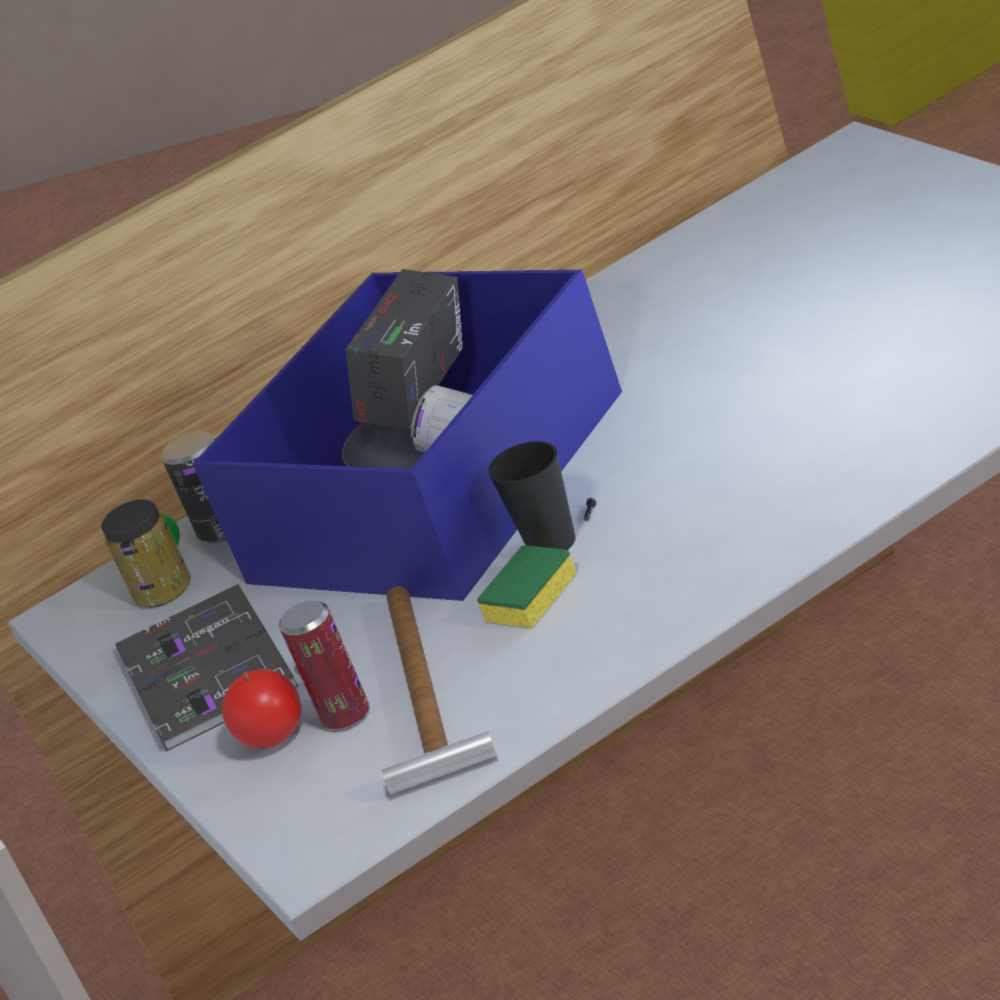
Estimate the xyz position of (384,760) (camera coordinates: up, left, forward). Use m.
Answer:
(-0.259, 0.115, 2.350)

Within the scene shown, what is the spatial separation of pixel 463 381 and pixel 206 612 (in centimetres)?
47.0

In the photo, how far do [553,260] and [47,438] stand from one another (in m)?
0.76

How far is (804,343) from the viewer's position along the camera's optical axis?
2.77 meters

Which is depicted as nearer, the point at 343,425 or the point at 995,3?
the point at 343,425

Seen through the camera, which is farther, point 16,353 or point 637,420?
point 16,353

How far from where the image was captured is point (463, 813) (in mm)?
2259

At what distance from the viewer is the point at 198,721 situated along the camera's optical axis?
2482 mm

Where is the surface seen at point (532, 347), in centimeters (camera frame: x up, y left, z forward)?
(17.0, -3.6, 263.6)

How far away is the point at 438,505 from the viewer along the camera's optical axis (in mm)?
2495

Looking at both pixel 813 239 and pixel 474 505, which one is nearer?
pixel 474 505

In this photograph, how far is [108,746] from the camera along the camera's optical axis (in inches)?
124.75

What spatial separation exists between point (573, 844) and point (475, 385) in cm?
86.4

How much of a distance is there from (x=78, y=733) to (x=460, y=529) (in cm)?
84.5

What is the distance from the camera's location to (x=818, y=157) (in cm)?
315.8

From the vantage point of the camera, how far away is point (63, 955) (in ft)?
6.77

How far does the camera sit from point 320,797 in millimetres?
2332
